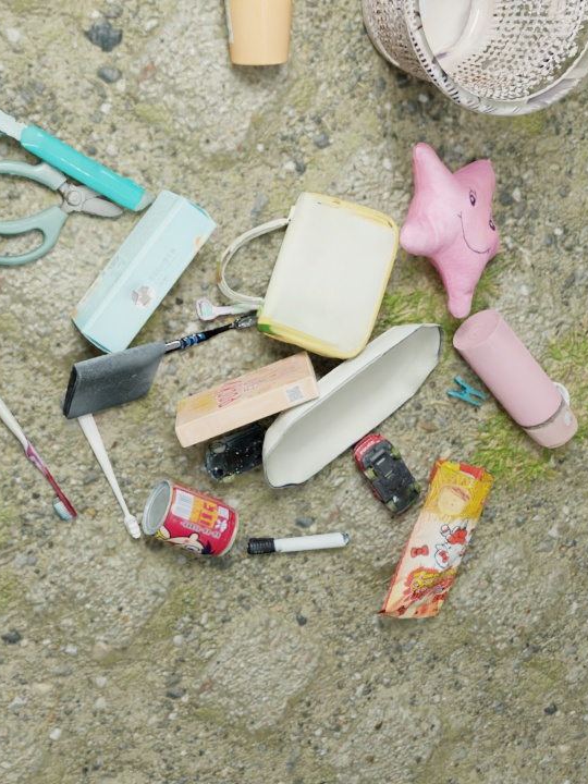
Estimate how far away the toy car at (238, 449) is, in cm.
115.1
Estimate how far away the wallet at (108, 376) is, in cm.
103.8
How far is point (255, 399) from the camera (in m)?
1.068
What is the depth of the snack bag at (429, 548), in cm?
125.3
